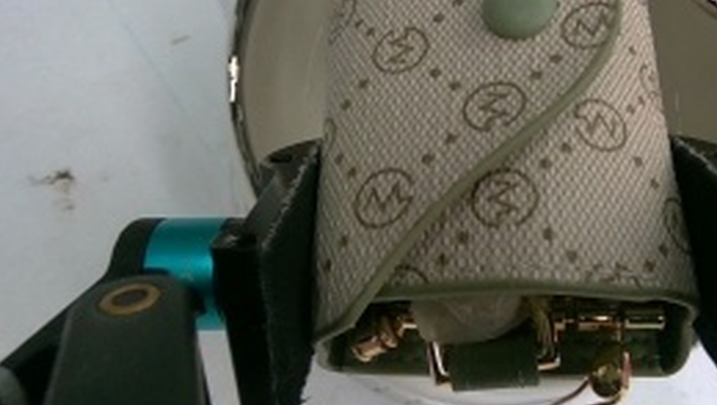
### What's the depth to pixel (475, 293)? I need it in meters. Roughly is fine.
0.08 m

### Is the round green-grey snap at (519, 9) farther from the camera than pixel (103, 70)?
nope

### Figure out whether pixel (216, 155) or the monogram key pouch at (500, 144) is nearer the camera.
the monogram key pouch at (500, 144)

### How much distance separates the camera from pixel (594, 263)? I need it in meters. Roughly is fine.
0.08 m

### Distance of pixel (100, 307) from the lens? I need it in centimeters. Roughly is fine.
7 cm

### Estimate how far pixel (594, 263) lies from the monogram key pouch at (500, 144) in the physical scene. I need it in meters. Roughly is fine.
0.02 m

